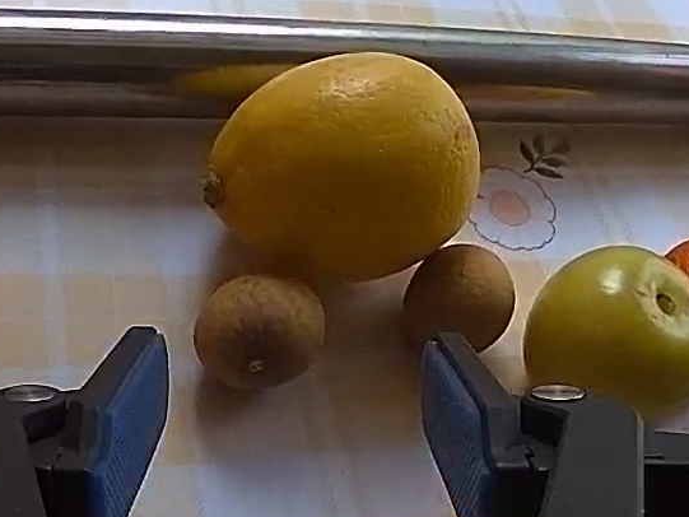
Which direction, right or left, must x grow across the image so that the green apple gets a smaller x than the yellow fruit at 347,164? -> left
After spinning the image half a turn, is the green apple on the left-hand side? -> yes
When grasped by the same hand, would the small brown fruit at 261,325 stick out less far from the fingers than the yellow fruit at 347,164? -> yes
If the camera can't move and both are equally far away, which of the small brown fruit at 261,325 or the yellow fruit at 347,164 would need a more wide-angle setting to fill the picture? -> the yellow fruit
